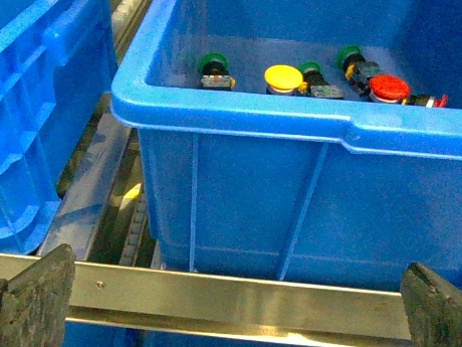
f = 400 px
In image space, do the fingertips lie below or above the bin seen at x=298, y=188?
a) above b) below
b
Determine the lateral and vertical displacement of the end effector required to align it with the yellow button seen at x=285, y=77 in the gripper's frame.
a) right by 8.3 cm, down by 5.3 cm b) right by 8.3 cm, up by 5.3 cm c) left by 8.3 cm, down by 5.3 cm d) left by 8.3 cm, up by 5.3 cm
a
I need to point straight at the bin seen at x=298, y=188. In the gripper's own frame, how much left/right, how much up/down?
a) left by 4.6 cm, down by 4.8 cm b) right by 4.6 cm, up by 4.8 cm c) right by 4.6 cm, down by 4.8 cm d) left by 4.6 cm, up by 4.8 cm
c
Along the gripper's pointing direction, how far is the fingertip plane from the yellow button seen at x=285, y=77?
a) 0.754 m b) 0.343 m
b
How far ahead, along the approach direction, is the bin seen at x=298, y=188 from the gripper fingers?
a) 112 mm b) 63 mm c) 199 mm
a
